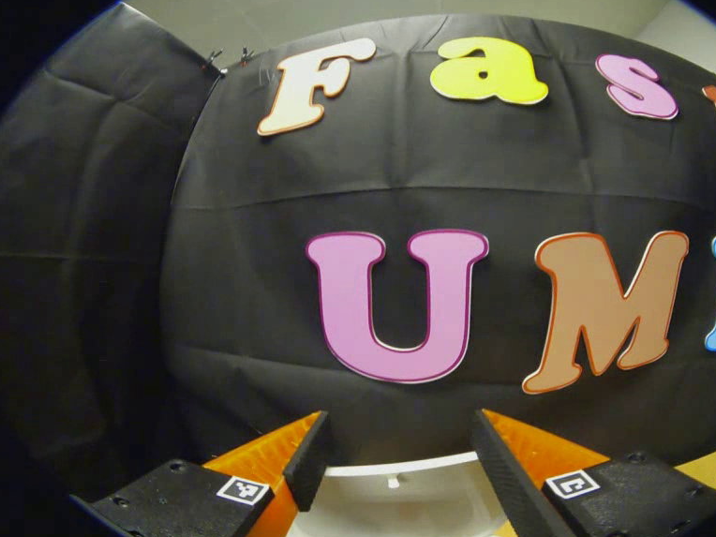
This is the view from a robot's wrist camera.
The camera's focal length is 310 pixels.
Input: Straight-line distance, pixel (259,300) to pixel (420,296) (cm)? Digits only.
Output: 32.2
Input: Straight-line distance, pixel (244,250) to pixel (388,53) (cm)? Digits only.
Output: 58.2
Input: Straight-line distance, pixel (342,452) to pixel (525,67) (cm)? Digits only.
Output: 101.0
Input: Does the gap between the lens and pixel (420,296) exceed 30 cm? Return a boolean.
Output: true
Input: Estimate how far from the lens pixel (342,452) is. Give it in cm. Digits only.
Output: 54.3
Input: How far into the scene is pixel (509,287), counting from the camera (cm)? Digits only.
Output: 40.4
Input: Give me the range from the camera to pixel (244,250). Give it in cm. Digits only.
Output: 58.6
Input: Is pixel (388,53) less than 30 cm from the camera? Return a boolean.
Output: false
